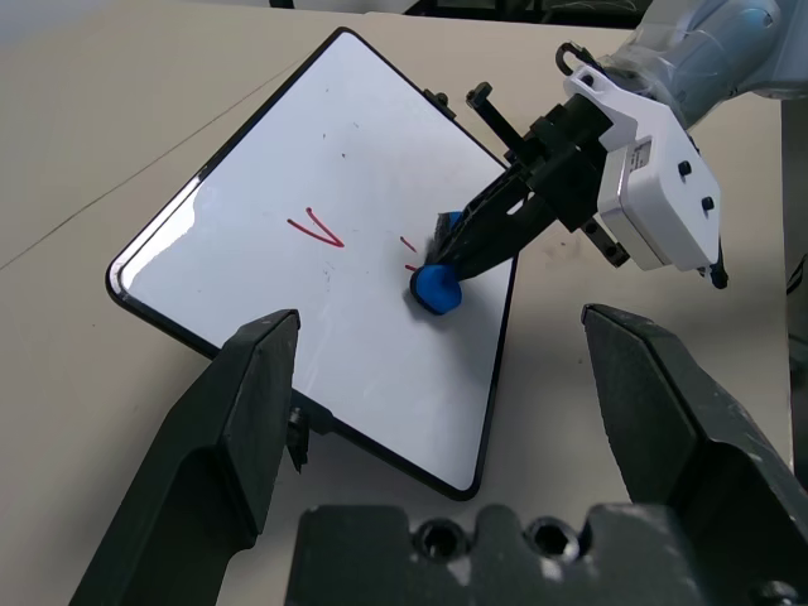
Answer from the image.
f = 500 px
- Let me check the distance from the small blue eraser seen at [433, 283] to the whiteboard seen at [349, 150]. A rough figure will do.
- Approx. 11 cm
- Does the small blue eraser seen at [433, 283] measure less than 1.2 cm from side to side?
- No
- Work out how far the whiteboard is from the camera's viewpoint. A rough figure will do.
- Approx. 32 cm
